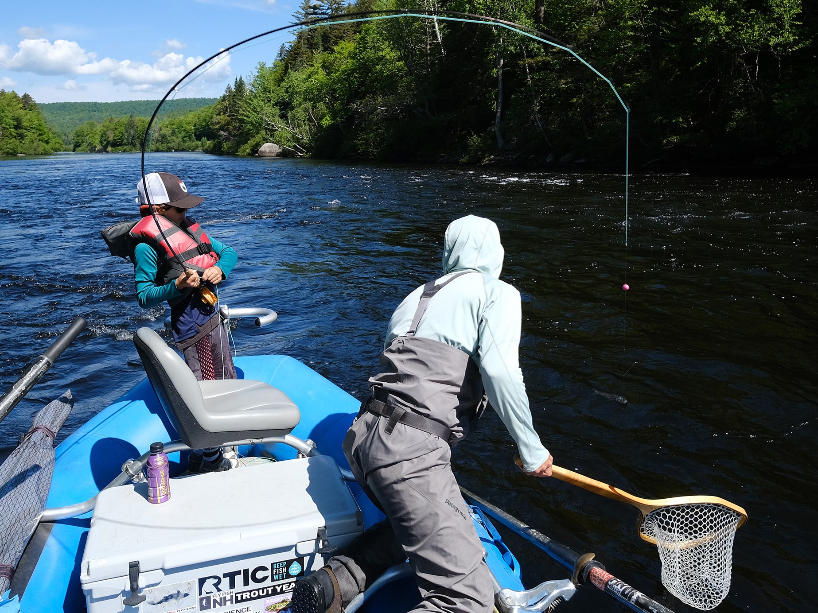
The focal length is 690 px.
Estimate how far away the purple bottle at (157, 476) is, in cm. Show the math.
Edges: (155, 442), (159, 503)
True size: about 23.2 cm
Size in the image = sqrt((159 - 155)^2 + (503 - 442)^2) = 61 px
Distance from the camera = focal length * true size / size in the image = 690 * 23.2 / 61 = 262.4 cm
